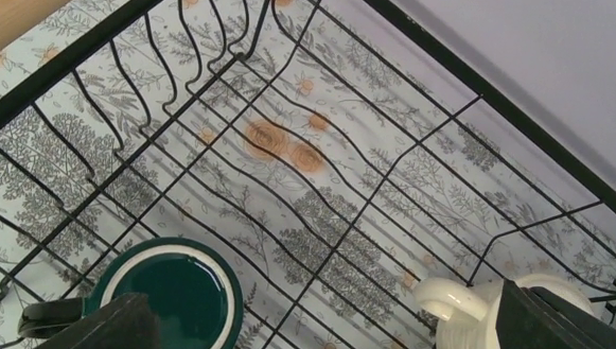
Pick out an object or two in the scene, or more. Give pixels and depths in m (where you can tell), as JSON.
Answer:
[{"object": "cream mug", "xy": [476, 341], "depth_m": 0.326}, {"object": "dark green mug", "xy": [164, 311]}]

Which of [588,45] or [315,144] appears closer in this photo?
[588,45]

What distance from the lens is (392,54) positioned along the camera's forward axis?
0.47 meters

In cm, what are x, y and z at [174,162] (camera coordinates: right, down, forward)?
(-10.8, -1.0, 37.6)

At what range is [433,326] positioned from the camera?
1.331 feet

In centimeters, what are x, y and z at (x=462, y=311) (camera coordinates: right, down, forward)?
(11.9, 10.4, 34.7)

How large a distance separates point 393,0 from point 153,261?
307 millimetres

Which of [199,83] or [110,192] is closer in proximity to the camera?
[110,192]

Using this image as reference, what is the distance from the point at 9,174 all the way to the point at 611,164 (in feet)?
1.67

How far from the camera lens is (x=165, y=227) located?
1.220 feet

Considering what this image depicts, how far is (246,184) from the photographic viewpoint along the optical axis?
0.40 m

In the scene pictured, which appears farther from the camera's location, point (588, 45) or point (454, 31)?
point (454, 31)

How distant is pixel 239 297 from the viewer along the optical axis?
0.27 metres

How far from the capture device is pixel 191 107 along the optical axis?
0.40 meters

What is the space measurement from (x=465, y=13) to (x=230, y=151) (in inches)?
9.22

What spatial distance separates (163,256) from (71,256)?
0.13m

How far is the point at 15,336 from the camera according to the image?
32.8 centimetres

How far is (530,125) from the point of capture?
0.31m
